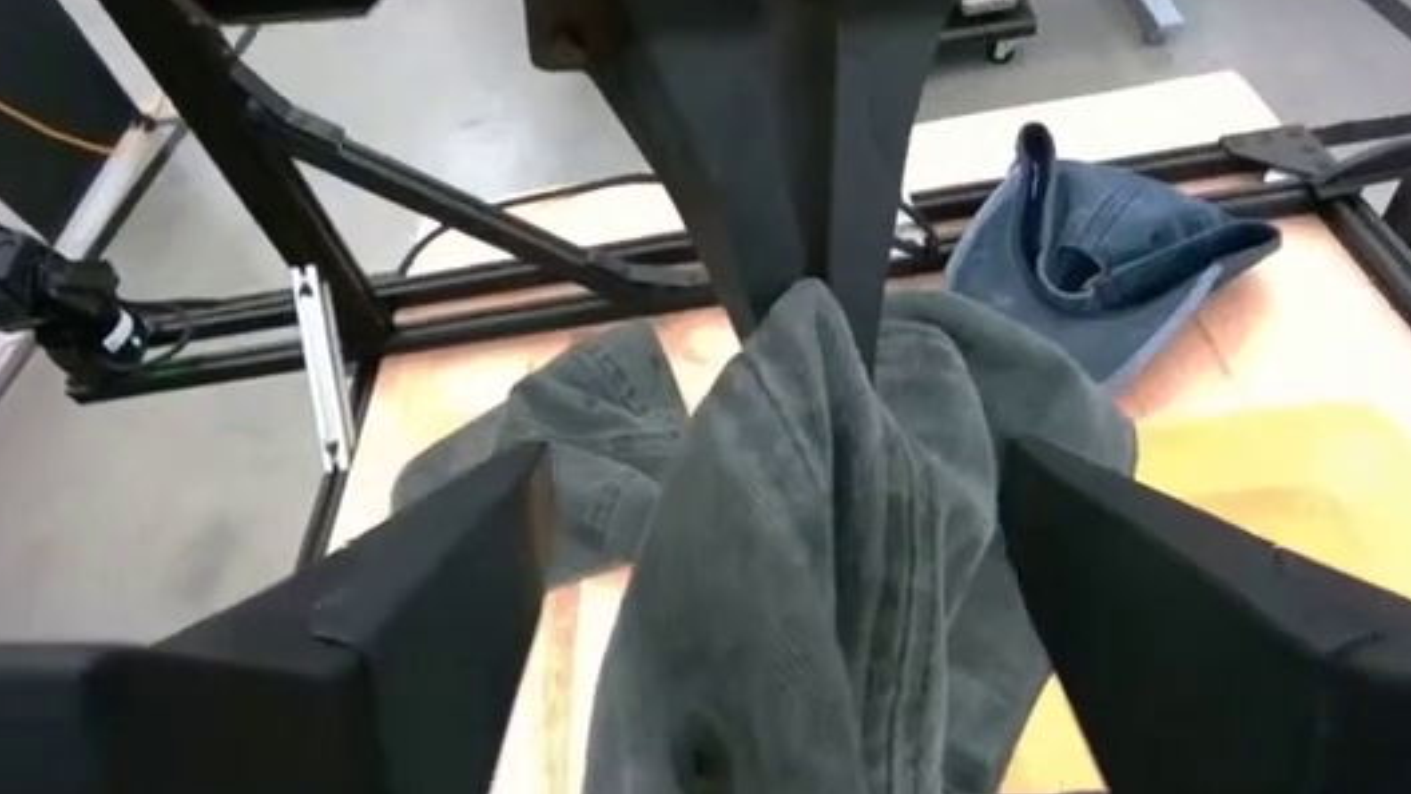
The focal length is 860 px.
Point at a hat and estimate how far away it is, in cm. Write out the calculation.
Pixel: (1096, 252)
Edges: (993, 196), (1196, 310)
Apparent size = √((1196 - 993)² + (310 - 196)²) = 233 px
Physical size ≈ 14.7 cm
Depth = focal length × physical size / apparent size = 860 × 14.7 / 233 = 54.3 cm
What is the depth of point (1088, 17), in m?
2.370
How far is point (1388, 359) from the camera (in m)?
0.526
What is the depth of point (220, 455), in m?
1.886
